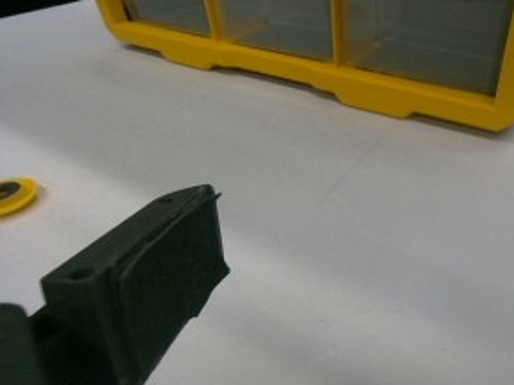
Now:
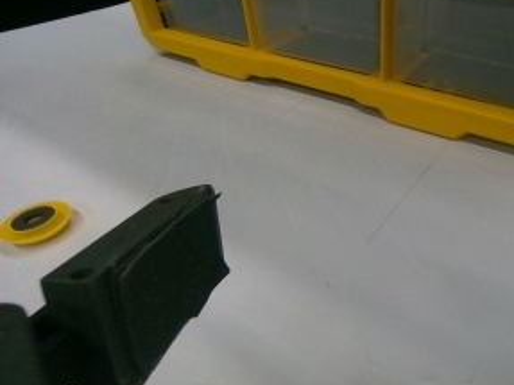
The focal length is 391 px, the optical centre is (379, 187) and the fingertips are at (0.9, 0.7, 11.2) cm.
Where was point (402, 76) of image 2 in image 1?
[354, 61]
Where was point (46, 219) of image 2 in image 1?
[11, 193]
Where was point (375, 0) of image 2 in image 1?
out of view
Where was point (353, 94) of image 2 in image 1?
[310, 79]
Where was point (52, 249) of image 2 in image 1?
[18, 222]
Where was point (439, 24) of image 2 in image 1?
[392, 16]
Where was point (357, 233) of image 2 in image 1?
[307, 200]
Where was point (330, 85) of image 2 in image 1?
[288, 72]
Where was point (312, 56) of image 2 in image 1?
[272, 45]
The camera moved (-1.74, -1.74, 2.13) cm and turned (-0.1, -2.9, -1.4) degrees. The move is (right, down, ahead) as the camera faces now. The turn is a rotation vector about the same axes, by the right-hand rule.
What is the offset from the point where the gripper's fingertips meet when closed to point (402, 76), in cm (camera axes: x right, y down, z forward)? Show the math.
In image 1: (354, 61)
Lens distortion: small
With the camera's turn undone = (354, 61) rotated by (0.1, 2.9, 1.4) degrees = (377, 60)
Disparity in x = 377 - 402 = -25 px
Pixels from centre = 377 - 379 = -2 px
Depth = (focal length * move right - pixels from centre * move ahead) / disparity = (391 * (-1.74) - (-2) * 2.13) / (-25) = (-680.34 - (-4.26)) / (-25) = -676.08 / (-25) = 27.0 cm
Right of the camera = (x - centre x) * depth / focal length = (402 - 379) * 27.0 / 391 = 1.6 cm
Down from the camera = (y - centre y) * depth / focal length = (76 - 187) * 27.0 / 391 = -7.7 cm
Offset = (right, down, depth) - fingertips = (1.6, -7.7, 27.0) - (0.9, 0.7, 11.2) = (0.7, -8.4, 15.8) cm
Would closing now pinch that exact spot? no
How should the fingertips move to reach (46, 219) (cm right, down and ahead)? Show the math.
In image 1: (11, 193)
Lens distortion: small
With the camera's turn undone = (11, 193) rotated by (0.1, 2.9, 1.4) degrees = (47, 184)
Disparity in y = 184 - 219 = -35 px
Pixels from centre = 184 - 187 = -3 px
Depth = (focal length * move down - pixels from centre * move ahead) / disparity = (391 * (-1.74) - (-3) * 2.13) / (-35) = (-680.34 - (-6.39)) / (-35) = -673.95 / (-35) = 19.3 cm
Right of the camera ≈ -16.6 cm
Down from the camera ≈ 1.6 cm
Offset = (right, down, depth) - fingertips = (-16.6, 1.6, 19.3) - (0.9, 0.7, 11.2) = (-17.5, 0.9, 8.1) cm
Would closing now pinch that exact spot? no
